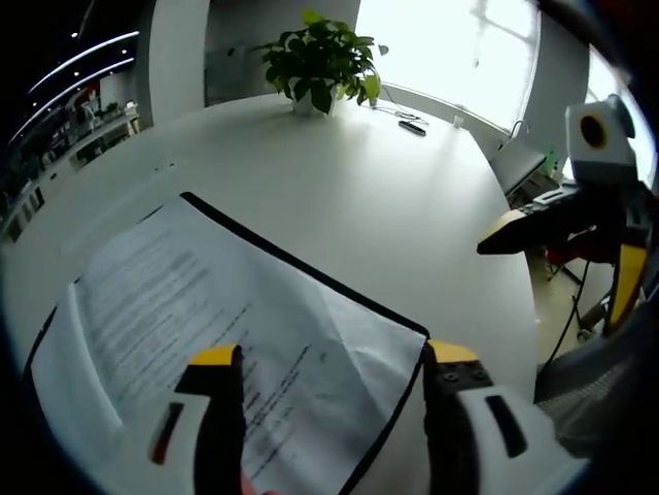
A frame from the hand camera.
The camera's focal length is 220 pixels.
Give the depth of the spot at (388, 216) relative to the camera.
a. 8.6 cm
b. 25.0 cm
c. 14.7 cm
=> b
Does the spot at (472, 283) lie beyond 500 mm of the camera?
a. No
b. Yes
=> a
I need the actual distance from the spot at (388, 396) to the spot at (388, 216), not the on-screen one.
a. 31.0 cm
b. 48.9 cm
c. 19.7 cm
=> c
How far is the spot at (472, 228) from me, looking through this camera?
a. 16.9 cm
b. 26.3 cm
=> b
